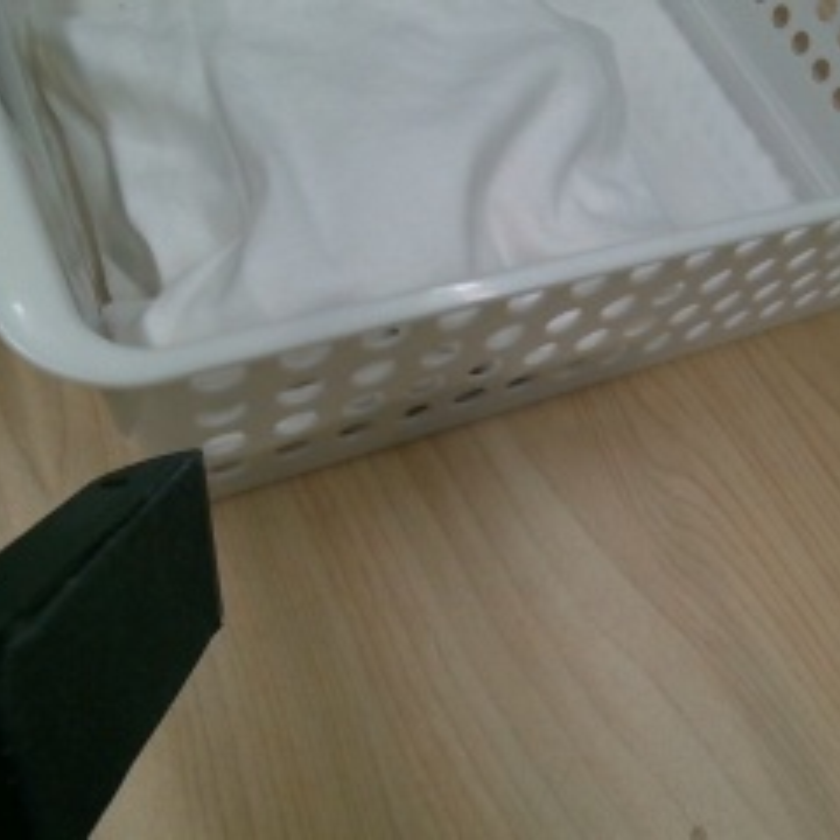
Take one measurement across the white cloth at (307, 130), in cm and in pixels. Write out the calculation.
Physical size: about 15.8 cm
Endpoints: (77, 182), (614, 63)
Size in pixels = sqrt((614 - 77)^2 + (182 - 63)^2) = 550 px
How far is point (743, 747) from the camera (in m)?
0.195
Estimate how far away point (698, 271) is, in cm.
17.3
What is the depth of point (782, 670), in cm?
20.7
